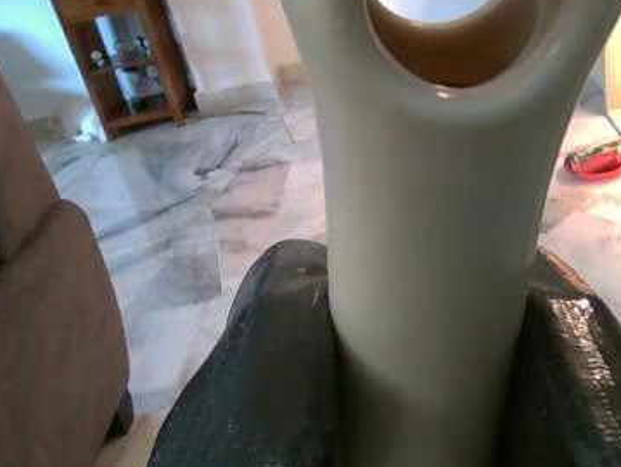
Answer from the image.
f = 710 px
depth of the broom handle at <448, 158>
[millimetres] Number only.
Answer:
58
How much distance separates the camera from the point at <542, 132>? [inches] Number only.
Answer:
2.4
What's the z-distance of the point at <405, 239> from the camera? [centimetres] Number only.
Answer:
6.2
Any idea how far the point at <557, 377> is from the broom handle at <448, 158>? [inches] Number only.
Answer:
1.0
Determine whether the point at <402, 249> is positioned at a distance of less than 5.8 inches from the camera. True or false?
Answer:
True
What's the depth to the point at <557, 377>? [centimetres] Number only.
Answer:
6.6
